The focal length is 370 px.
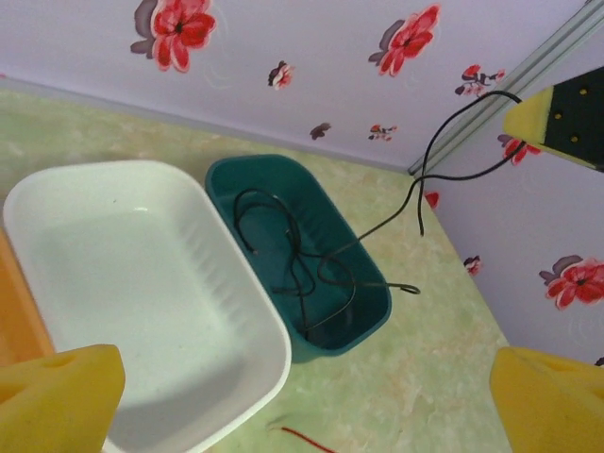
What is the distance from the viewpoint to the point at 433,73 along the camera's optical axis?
0.635 meters

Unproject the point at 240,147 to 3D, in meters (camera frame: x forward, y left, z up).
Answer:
(0.549, 0.092, 0.116)

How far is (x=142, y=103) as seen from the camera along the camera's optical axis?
50.2 cm

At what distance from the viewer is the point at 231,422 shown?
0.261 metres

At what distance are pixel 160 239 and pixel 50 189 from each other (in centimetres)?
11.1

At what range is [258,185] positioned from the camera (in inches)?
19.33

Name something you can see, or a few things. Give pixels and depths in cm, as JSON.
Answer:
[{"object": "white tray", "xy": [141, 273], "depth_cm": 35.2}]

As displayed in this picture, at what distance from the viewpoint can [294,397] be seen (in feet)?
1.210

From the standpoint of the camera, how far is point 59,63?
1.401ft

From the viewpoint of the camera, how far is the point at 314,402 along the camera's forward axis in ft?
1.239

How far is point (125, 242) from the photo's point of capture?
36.1 centimetres

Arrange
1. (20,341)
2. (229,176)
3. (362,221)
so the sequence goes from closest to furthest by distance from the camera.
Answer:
(20,341) < (229,176) < (362,221)

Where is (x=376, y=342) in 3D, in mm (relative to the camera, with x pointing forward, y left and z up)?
(473, -95, -148)

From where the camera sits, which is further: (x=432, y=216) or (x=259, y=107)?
(x=432, y=216)

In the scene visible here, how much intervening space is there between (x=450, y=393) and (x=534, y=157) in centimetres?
46.8

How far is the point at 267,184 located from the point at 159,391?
281 millimetres

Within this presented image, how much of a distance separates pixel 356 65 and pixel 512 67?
0.336 meters
